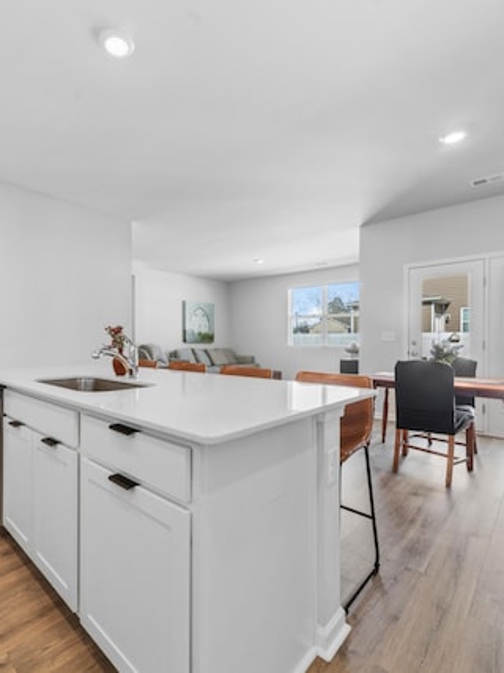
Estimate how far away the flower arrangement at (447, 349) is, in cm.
310.5
